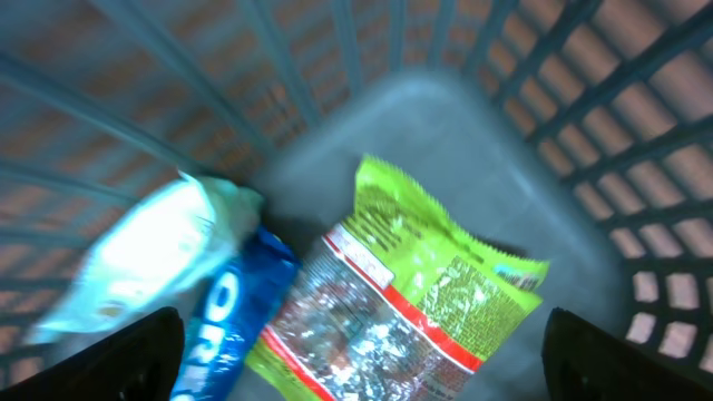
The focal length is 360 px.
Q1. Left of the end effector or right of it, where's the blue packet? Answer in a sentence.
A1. For alignment with the blue packet, the direction of travel is left.

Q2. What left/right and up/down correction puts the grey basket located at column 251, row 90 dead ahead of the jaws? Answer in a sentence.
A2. To line the gripper up with the grey basket, it should move 4.9 centimetres to the left and 4.4 centimetres up.

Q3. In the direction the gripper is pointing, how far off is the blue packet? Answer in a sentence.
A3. Measured along the approach axis, the fingertips are short of the blue packet by 9.3 centimetres.

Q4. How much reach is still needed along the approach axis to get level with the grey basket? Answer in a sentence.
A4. Depth-wise, along the approach, the grey basket lies in front of the fingers by 10.4 centimetres.

